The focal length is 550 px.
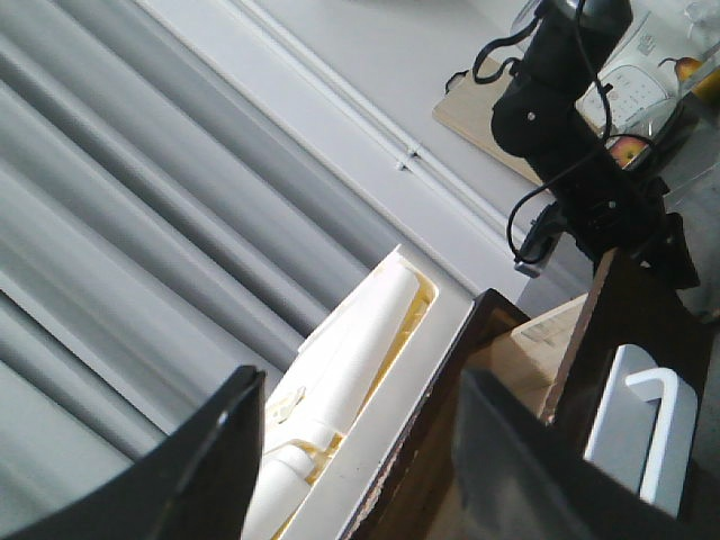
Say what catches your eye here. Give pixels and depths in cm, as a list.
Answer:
- white handle (647,433): 25.4 cm

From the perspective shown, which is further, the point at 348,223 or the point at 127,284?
the point at 348,223

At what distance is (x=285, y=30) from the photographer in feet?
3.598

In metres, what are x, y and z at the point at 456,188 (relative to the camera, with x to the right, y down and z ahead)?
(0.194, -0.120, 1.123)

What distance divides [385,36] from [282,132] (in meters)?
0.352

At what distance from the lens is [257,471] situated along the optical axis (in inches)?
4.25

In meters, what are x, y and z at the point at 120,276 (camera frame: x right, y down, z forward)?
(-0.346, 0.041, 0.806)

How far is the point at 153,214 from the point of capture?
86.8 centimetres

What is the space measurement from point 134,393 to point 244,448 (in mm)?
735

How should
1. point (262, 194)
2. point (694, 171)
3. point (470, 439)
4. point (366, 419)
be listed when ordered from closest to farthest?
point (470, 439) < point (366, 419) < point (694, 171) < point (262, 194)

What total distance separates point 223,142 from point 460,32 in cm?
64.2

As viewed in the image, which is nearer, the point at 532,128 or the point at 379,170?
the point at 532,128

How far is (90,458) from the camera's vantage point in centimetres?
71.8

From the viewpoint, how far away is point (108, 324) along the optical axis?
2.673ft

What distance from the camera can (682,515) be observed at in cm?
21.5

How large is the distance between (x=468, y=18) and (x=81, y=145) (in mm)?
900

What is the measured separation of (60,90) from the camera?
899mm

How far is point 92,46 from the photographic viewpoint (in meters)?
0.955
